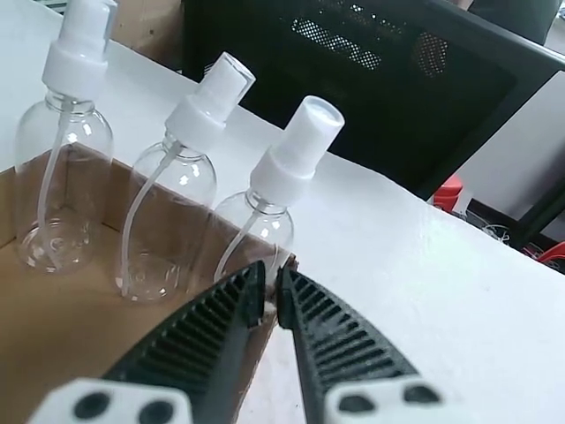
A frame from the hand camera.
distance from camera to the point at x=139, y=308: 25.6 cm
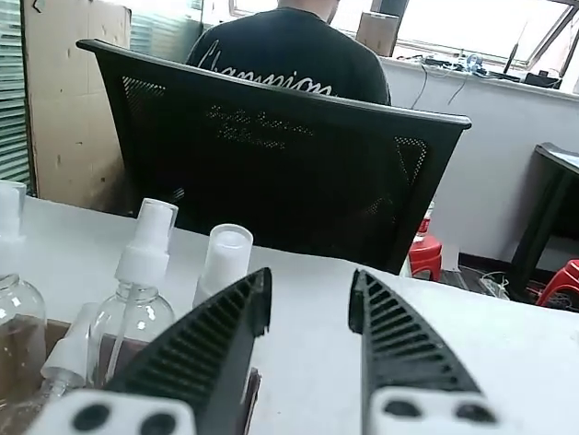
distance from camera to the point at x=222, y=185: 62.6 cm
